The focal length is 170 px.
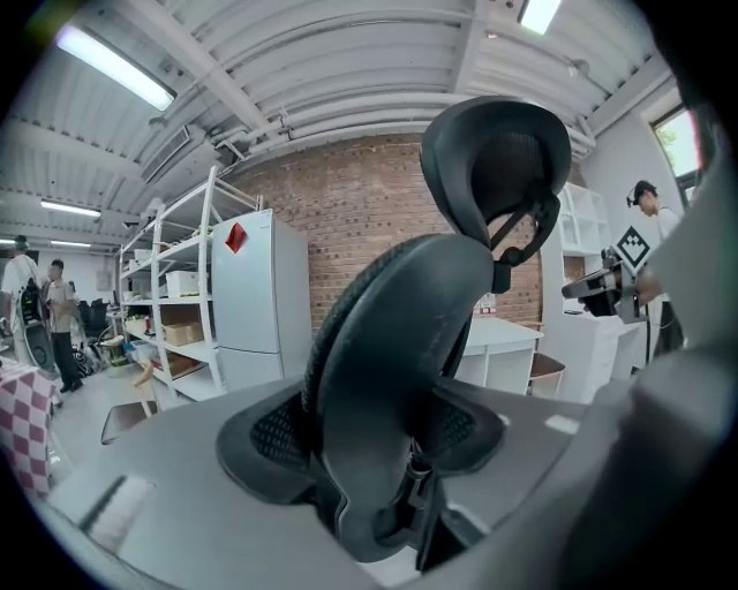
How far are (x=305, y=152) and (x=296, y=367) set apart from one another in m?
2.09

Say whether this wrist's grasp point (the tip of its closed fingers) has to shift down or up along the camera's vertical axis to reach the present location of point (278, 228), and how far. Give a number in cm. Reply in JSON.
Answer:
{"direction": "up", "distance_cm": 45.4}

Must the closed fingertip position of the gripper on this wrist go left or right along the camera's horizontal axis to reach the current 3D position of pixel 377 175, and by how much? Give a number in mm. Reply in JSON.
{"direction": "right", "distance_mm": 96}

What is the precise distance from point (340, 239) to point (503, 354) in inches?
62.06

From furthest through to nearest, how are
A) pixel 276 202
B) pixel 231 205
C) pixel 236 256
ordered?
pixel 276 202
pixel 231 205
pixel 236 256

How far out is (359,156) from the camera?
1.45 meters

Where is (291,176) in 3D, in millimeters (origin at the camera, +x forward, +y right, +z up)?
(1550, -788, 1211)

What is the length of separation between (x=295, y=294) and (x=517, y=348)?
1467mm

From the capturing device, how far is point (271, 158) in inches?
62.34

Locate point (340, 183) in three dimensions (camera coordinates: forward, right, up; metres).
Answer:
(1.482, -0.241, 1.024)

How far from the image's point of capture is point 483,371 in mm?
833

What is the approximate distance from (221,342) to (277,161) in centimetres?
192.4

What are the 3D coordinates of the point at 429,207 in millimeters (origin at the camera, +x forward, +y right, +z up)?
(1383, 550, 733)

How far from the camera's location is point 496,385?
3.564ft

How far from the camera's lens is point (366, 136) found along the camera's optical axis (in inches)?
56.49

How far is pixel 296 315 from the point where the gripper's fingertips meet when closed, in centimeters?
124.5

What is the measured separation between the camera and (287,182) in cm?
155.6

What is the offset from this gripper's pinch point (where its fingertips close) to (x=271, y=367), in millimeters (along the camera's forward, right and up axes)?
(844, -595, -413)

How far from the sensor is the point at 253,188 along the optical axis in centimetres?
161.9

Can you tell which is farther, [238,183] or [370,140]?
[238,183]

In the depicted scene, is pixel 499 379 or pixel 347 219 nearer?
pixel 499 379

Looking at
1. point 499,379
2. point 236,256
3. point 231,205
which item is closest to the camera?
point 236,256

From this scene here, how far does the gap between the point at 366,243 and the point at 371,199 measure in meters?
0.41

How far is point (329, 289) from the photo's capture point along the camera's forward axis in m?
1.52

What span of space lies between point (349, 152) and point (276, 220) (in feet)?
3.75

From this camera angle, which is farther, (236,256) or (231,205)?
(231,205)

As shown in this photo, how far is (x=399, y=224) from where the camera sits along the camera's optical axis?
1.42 metres
